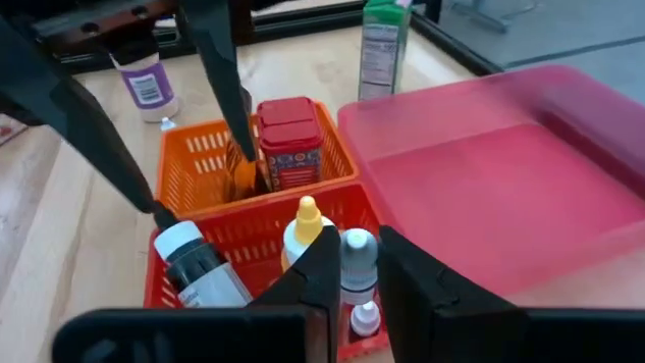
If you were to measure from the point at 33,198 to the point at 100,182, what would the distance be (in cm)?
6.2

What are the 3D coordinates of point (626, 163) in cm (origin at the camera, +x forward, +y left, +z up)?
(29.2, -27.3, 1.6)

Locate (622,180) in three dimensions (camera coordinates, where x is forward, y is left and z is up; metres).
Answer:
(0.299, -0.275, 0.001)

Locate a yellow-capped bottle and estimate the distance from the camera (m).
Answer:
(304, 227), 0.150 m

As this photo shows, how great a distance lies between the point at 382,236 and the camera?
96 mm

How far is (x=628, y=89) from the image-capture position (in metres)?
1.86

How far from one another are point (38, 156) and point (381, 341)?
0.42m

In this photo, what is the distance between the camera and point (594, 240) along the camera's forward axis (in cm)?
20.6

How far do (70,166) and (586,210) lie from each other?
51.1 cm

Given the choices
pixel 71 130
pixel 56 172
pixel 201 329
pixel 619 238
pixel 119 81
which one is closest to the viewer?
pixel 201 329

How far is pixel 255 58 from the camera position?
0.52 m

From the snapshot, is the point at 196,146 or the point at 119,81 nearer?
the point at 196,146

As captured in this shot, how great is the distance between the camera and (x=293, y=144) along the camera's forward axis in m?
0.24

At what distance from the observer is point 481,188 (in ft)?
1.02

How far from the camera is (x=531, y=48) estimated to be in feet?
7.45

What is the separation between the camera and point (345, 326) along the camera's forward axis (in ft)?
0.59

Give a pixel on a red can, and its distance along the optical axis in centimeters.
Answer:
(289, 141), 23.9 centimeters

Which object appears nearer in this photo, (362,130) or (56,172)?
(362,130)

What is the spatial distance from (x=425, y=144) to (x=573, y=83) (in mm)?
151
